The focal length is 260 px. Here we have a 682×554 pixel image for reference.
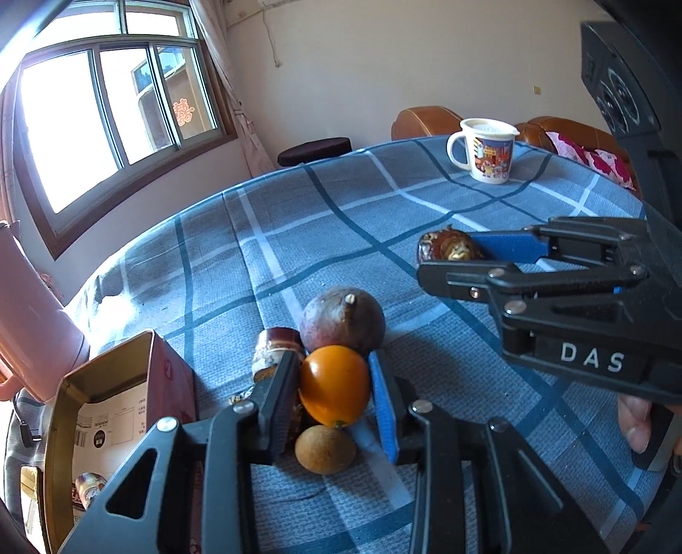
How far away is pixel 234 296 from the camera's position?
0.787 ft

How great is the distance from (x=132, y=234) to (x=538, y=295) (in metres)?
1.395

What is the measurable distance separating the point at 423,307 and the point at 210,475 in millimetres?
171

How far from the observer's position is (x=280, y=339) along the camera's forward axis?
0.492 feet

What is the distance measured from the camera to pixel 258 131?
2.057 meters

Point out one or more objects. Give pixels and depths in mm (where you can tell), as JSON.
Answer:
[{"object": "small brown fruit", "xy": [325, 443], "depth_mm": 106}, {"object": "orange", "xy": [333, 385], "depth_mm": 104}, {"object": "round purple-brown fruit", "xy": [341, 320], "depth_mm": 134}, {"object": "open tin box", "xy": [106, 404]}, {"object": "wrinkled fruit", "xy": [448, 249], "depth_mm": 126}, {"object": "blue checked tablecloth", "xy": [341, 212], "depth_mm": 326}]

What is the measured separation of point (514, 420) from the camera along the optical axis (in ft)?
0.345

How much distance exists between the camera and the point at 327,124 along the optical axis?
6.633 feet

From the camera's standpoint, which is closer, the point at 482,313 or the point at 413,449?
the point at 413,449

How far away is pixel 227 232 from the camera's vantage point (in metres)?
0.314

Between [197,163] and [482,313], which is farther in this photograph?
[197,163]

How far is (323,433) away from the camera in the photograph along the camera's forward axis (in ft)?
0.362

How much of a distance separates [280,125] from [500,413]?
257.6 centimetres

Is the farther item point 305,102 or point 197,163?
point 305,102

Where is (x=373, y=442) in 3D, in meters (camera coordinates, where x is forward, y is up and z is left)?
(0.121, -0.080, -0.021)

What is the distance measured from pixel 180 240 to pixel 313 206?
0.618ft

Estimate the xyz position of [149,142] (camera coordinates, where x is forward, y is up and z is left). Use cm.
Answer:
(108.9, 90.0, 111.5)

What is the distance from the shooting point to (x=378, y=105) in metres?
1.855
